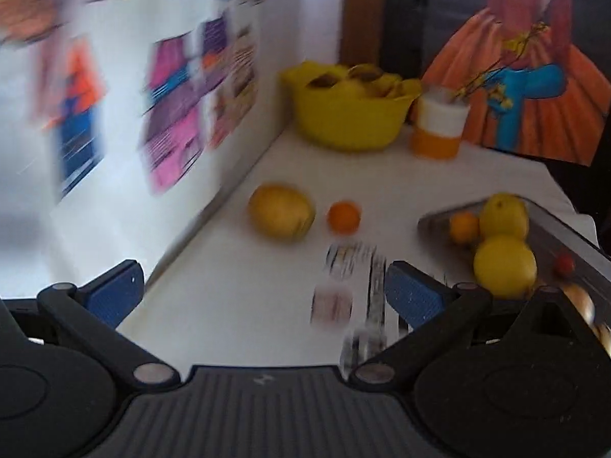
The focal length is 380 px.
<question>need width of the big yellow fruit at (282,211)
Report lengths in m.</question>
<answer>It's about 0.063 m across.</answer>
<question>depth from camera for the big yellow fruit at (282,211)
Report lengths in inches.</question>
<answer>The big yellow fruit at (282,211) sits about 13.0 in away.</answer>
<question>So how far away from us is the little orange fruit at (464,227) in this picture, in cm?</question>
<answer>That's 34.3 cm.</answer>
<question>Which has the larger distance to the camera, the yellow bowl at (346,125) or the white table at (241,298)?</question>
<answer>My answer is the yellow bowl.</answer>
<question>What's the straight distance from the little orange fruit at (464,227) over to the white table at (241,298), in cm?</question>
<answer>I'd say 23.4 cm.</answer>
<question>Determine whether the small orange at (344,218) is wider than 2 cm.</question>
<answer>Yes.</answer>
